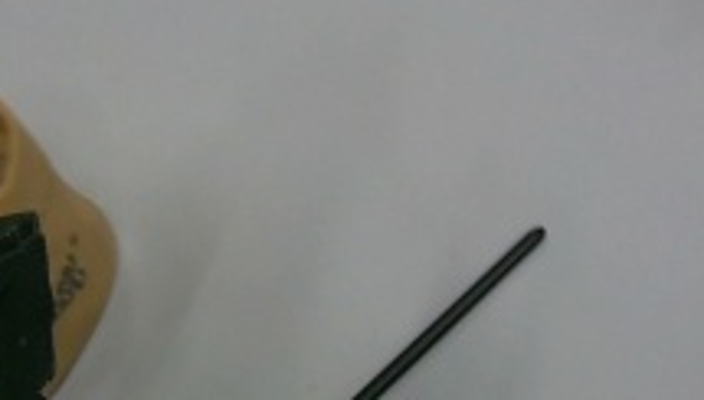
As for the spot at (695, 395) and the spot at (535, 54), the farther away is the spot at (535, 54).
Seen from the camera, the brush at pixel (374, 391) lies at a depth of 224 millimetres.
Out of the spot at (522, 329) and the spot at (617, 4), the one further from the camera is the spot at (617, 4).
